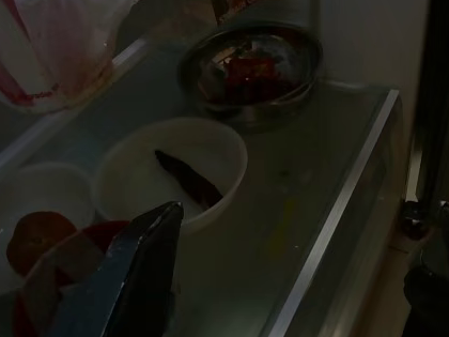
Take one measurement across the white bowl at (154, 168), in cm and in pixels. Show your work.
Real size ≈ 14.9 cm
Opposite edges: (103, 159), (238, 185)
Apparent size = sqrt((238 - 103)^2 + (185 - 159)^2) = 137 px
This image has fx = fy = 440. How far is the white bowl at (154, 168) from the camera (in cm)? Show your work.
Distance = focal length * real size / apparent size = 440 * 14.9 / 137 = 47.9 cm
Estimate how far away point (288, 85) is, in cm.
54.6
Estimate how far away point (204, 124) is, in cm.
49.7
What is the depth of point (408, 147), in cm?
64.2
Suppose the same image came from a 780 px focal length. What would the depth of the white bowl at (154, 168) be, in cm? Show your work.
Distance = focal length * real size / apparent size = 780 * 14.9 / 137 = 84.8 cm
